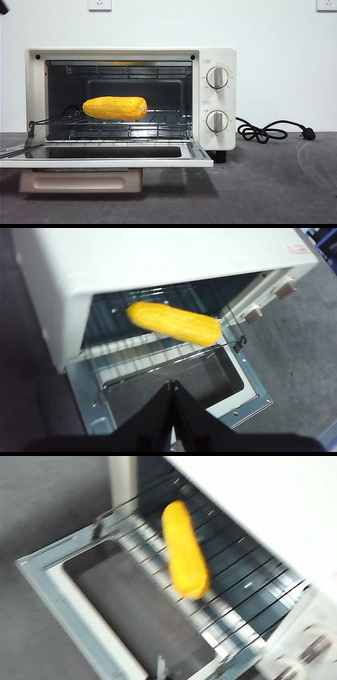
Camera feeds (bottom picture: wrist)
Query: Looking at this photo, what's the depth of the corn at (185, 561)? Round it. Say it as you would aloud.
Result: thirty-nine centimetres
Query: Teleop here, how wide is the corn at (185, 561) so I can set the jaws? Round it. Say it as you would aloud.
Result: four centimetres
